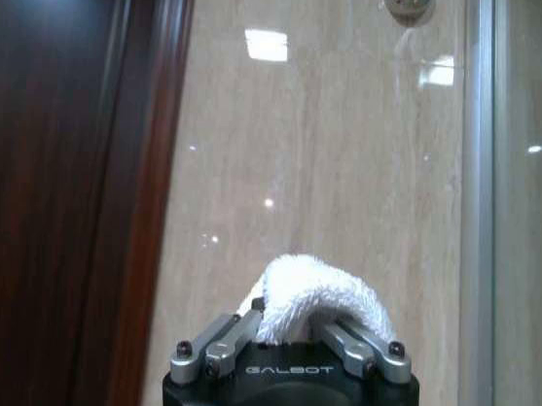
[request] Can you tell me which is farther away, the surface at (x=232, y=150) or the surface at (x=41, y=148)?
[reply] surface at (x=41, y=148)
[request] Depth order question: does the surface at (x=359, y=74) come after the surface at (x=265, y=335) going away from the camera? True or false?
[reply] true
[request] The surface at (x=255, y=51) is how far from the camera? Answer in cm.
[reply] 57.8
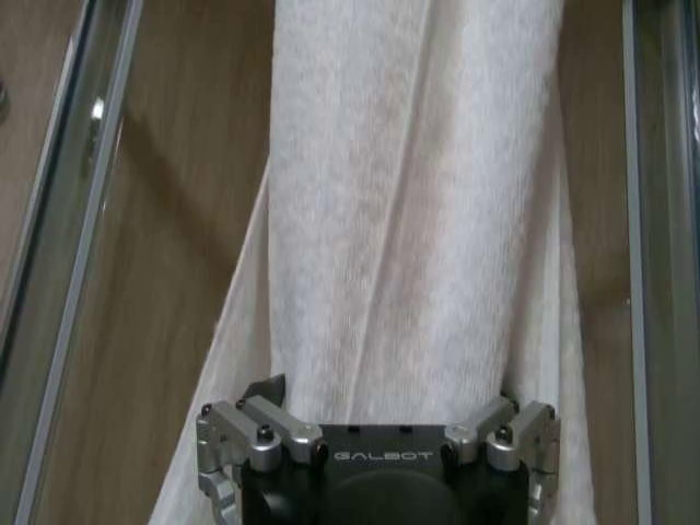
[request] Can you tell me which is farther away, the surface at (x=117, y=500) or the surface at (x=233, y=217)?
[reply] surface at (x=233, y=217)
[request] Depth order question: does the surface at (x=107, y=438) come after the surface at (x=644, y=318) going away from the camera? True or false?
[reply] true
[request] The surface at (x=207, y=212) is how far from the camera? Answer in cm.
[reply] 85.6
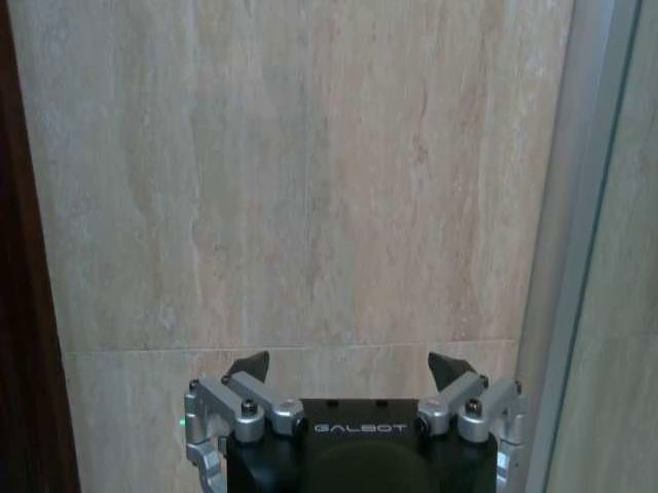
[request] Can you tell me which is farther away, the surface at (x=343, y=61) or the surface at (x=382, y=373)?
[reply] surface at (x=382, y=373)
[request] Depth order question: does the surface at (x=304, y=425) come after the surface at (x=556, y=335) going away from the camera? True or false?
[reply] false
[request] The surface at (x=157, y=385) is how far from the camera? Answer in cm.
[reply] 34.0
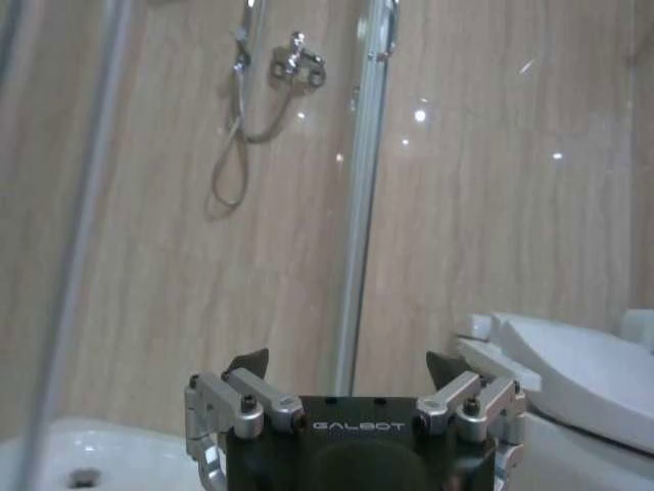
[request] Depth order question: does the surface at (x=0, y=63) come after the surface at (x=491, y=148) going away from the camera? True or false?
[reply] false
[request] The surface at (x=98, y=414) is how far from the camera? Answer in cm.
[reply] 105.3
